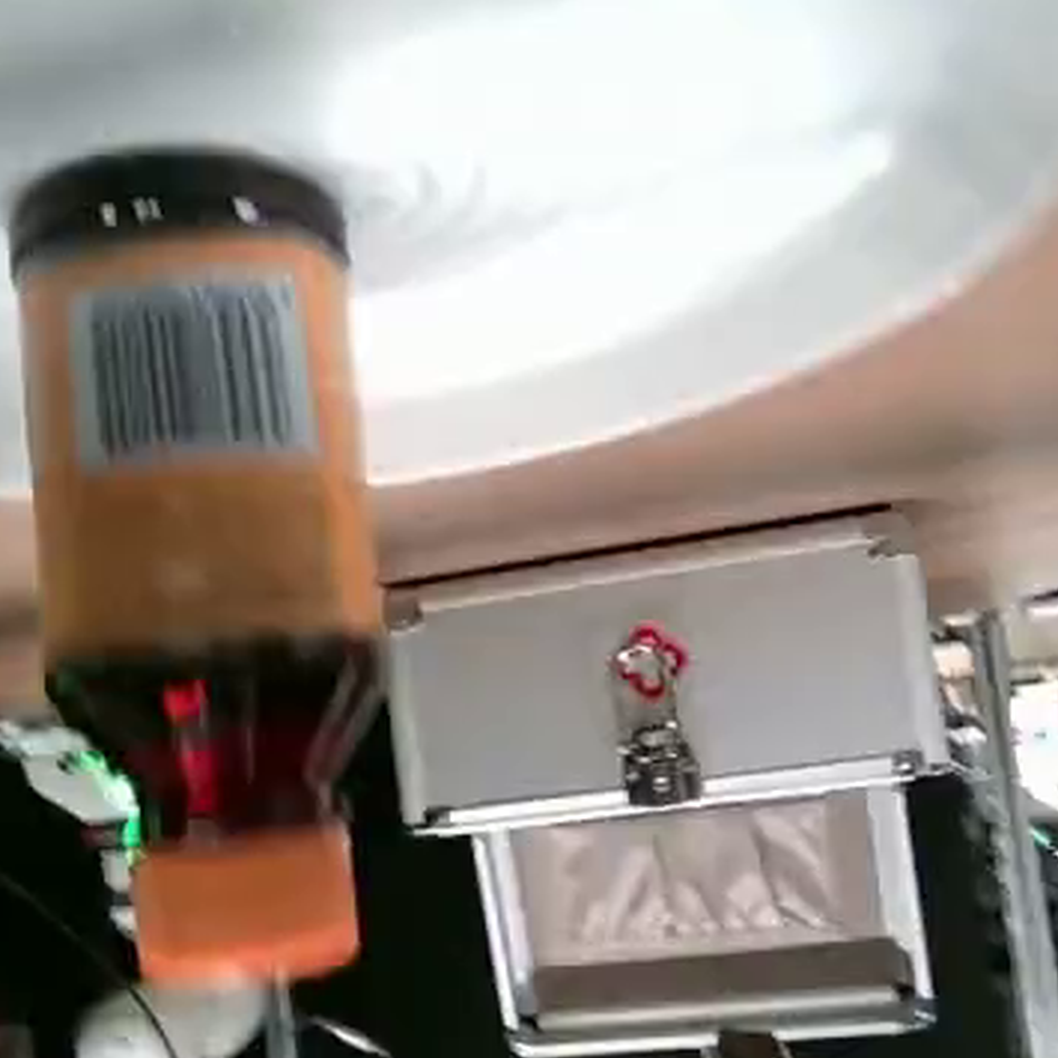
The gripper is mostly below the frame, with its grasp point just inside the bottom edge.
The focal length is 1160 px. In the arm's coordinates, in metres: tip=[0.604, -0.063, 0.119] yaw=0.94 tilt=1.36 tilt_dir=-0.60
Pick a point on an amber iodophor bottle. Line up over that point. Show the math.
Amber iodophor bottle: pixel (210, 579)
Where the gripper would land: (258, 238)
Offset right in the image: about -0.008 m
Offset up in the image: about 0.028 m, ignoring height (the point only appears below the landing spot because of the viewpoint)
Image right, in the arm's axes = (cos(yaw), sin(yaw)) = (cos(0.94), sin(0.94)) = (0.590, 0.808)
Image up, in the arm's axes = (-sin(yaw), cos(yaw)) = (-0.808, 0.590)
Move = offset right * image right + offset up * image up = -0.008 * (0.590, 0.808) + 0.028 * (-0.808, 0.590) = (-0.027, 0.010) m
New position = tip + move = (0.604, -0.063) + (-0.027, 0.010) = (0.577, -0.053) m
Distance to move = sqrt((-0.027)^2 + 0.010^2) = 0.029 m
Lined up before moving (within 0.02 m)? 0.029 >= 0.02, so no
